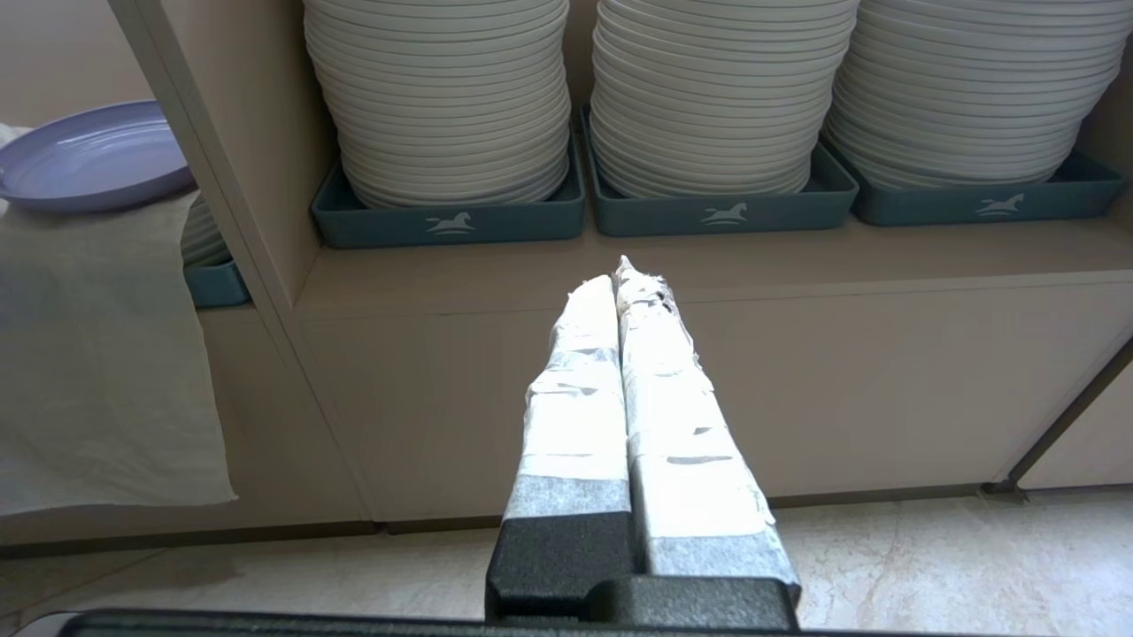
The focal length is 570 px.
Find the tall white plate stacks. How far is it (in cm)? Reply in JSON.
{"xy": [443, 98], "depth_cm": 47.1}
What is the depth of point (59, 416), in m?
0.51
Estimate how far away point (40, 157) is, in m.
0.52
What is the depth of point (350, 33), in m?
0.45
